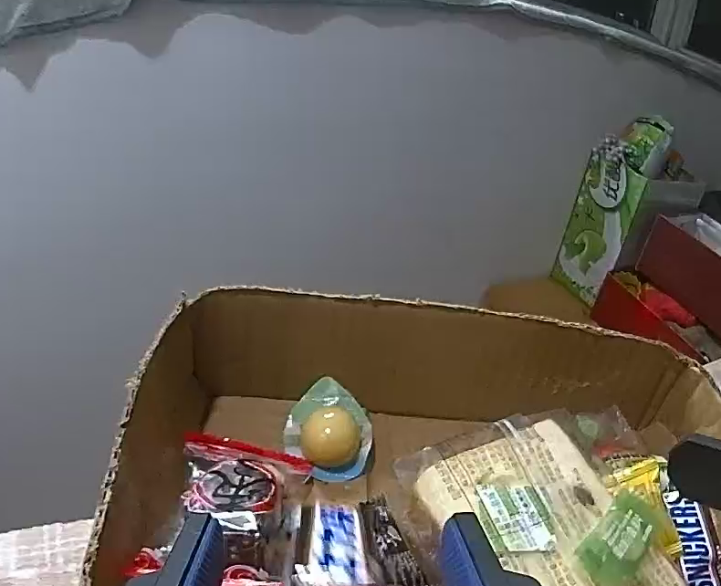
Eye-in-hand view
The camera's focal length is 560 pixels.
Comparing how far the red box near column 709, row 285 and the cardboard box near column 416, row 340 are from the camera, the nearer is the cardboard box.
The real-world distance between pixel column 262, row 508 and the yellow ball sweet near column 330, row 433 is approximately 2.2 inches.
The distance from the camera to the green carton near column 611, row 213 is 31.6 inches.
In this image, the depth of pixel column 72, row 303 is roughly 22.4 inches.
